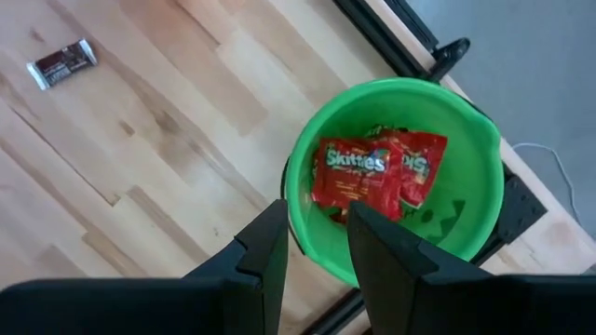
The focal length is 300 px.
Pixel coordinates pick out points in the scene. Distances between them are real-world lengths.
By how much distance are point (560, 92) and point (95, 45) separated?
1530 mm

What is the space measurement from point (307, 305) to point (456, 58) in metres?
0.340

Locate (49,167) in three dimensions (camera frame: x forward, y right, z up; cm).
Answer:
(36.6, -30.1, -0.2)

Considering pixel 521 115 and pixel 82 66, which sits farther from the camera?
pixel 521 115

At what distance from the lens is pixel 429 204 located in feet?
1.001

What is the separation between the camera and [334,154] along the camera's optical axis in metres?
0.282

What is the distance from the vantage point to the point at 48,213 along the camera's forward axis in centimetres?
37.2

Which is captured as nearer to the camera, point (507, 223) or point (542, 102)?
point (507, 223)

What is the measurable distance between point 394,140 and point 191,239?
268 mm

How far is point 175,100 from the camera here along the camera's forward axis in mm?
360

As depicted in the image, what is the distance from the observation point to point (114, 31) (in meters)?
0.351

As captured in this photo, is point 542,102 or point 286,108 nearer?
point 286,108

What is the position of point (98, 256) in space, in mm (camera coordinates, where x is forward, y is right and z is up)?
(379, -250, -115)

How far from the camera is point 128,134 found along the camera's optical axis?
363mm

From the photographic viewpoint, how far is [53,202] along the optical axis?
371mm

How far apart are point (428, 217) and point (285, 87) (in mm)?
212

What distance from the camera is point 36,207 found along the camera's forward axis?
0.371 meters

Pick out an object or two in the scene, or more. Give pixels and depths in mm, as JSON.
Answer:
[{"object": "green plastic bucket", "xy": [484, 185], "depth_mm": 245}]
